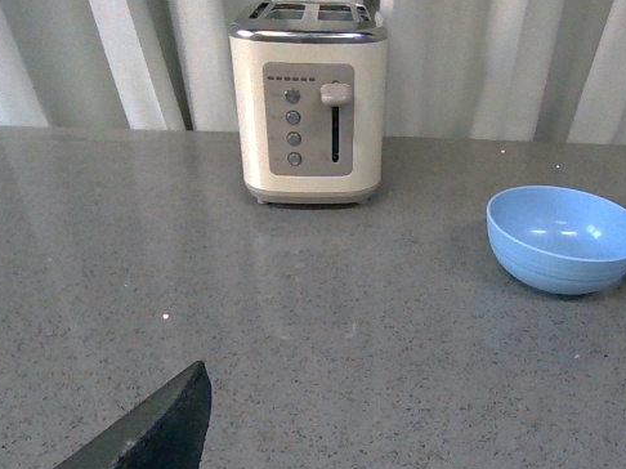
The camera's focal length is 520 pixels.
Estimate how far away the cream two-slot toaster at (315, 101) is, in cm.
49.9
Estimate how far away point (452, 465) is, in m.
0.293
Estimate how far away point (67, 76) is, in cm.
74.1
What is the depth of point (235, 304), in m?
0.412
